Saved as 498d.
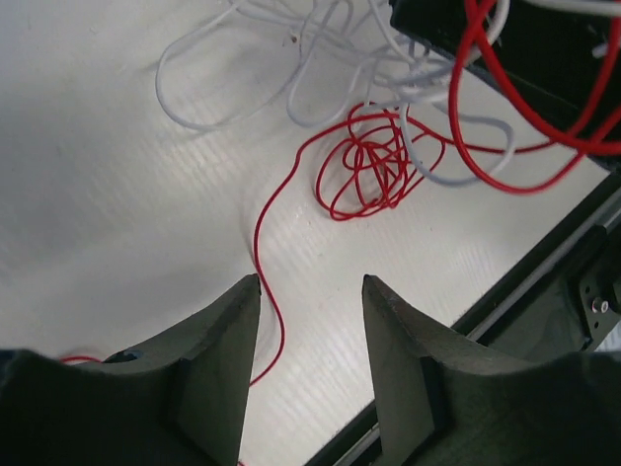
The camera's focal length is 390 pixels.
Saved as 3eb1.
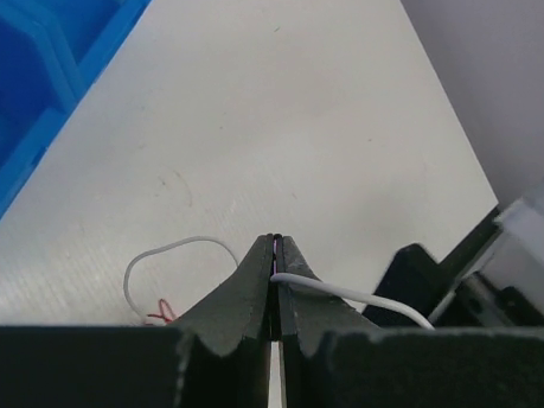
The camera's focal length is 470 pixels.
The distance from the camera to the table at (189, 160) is 42 cm.
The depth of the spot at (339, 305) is 9 cm.
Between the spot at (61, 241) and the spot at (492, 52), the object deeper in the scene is the spot at (492, 52).
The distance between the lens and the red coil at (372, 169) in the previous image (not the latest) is 22 cm.
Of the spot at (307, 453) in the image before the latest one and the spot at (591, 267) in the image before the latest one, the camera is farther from the spot at (591, 267) in the image before the latest one.
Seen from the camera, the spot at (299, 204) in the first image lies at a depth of 20 cm.
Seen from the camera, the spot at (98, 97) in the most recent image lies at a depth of 39 cm.
